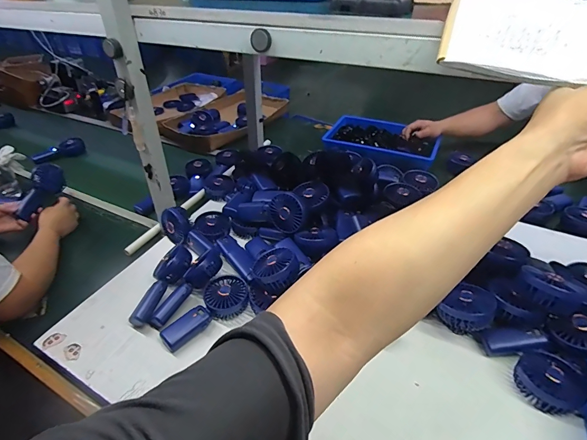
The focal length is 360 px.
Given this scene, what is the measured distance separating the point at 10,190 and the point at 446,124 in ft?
4.878

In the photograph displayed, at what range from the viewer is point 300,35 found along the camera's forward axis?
1.733 ft

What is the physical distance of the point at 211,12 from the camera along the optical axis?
0.565m

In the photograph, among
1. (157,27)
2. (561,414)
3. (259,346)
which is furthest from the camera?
(157,27)

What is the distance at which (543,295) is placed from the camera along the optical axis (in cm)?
58.8

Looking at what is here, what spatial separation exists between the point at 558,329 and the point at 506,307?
0.085 metres

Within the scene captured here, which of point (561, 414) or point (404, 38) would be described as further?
point (561, 414)

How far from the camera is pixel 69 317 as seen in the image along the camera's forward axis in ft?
2.256

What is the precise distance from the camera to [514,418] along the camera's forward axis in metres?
0.580

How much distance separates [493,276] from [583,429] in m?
0.246

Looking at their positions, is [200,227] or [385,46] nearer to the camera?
[385,46]

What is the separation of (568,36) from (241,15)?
1.366ft

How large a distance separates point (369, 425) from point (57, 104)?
2.053m

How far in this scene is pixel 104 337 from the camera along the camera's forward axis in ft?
2.147

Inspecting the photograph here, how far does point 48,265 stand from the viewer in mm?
836

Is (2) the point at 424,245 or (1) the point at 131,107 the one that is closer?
(2) the point at 424,245

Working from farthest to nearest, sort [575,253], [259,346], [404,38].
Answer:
[575,253] > [404,38] > [259,346]

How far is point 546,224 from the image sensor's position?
3.435 feet

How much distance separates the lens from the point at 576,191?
1.233m

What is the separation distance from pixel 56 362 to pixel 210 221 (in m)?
0.425

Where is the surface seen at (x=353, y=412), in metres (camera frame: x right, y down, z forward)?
(0.089, 0.292, 0.557)

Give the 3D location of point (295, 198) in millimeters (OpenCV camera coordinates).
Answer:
(2, -45, 767)

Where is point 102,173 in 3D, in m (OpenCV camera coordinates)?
(-0.806, -0.196, 1.443)
